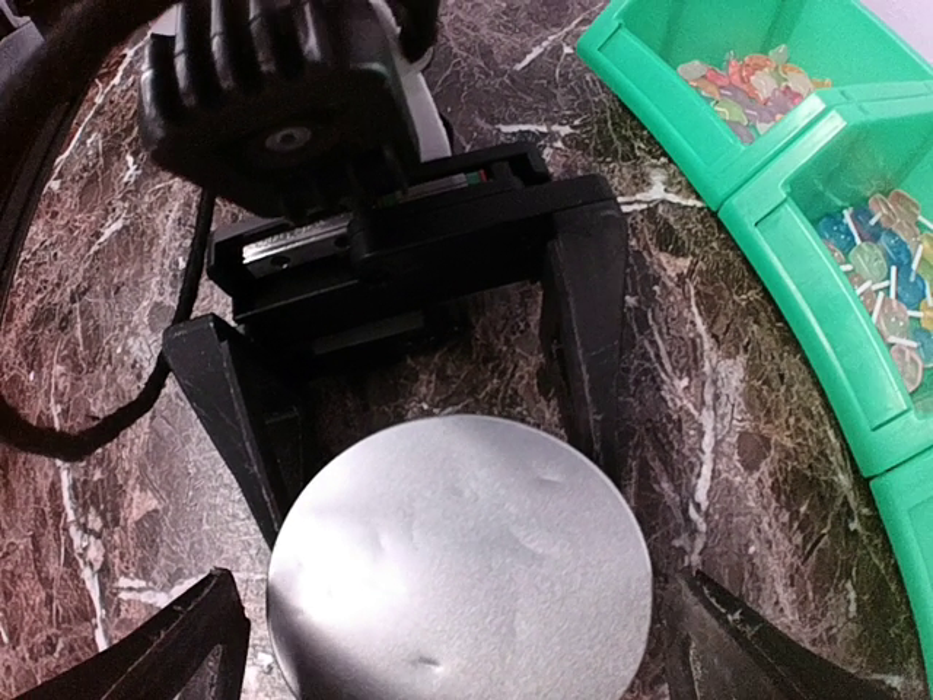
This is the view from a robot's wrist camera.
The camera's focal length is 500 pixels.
how much sideways and how much vertical for the gripper to target the round silver lid near <461, 560>
[mm] Answer in a sentence. -> That's 1 millimeter to the right and 8 millimeters up.
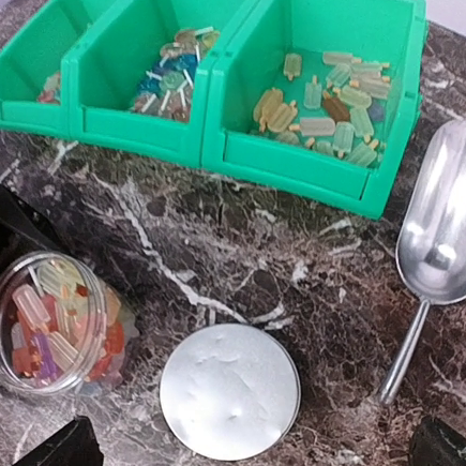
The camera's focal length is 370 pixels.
how much sideways and how much vertical for the gripper to target the metal scoop near <454, 215>
[mm] Answer in a sentence. -> That's 115 millimeters to the right and 27 millimeters up.
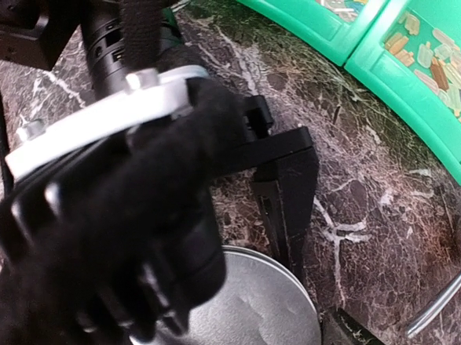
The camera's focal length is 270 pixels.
how much sideways and how much vertical for the gripper to target the metal scoop near <431, 311>
[mm] Answer in a sentence. -> That's 141 millimeters to the right and 40 millimeters down.
